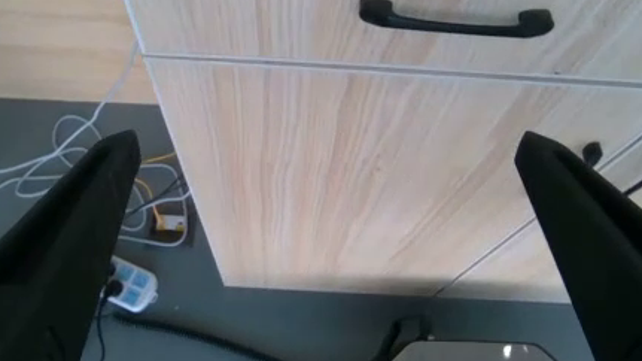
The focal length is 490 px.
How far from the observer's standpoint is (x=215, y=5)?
30.7 cm

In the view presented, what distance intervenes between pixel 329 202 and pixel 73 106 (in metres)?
0.853

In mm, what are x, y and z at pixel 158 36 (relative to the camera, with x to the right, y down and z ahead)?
(-113, -100, 331)

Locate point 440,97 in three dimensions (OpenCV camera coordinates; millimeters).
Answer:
(97, -68, 403)

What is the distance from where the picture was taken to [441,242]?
0.734 m

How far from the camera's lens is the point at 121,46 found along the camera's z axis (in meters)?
0.996

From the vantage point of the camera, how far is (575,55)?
35.8 centimetres

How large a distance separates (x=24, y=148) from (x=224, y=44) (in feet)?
3.214

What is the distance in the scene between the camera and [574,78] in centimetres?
38.2

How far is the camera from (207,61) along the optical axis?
0.356m

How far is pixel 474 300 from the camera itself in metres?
1.059

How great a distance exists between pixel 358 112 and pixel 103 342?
31.39 inches

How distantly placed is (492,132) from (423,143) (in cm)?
6.2

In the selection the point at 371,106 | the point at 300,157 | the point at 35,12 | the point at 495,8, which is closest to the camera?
the point at 495,8

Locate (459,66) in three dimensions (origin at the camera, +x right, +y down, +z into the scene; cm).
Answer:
(10.4, -8.6, 37.0)

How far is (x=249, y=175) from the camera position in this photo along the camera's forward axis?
1.713 ft

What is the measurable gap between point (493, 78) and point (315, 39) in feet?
0.473

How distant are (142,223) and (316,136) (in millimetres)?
730

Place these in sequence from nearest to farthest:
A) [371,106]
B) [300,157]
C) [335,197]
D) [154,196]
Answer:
[371,106] < [300,157] < [335,197] < [154,196]

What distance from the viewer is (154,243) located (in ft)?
3.433

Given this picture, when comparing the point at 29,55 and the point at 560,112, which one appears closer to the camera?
the point at 560,112

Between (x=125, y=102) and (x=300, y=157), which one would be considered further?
(x=125, y=102)

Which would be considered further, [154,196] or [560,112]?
[154,196]
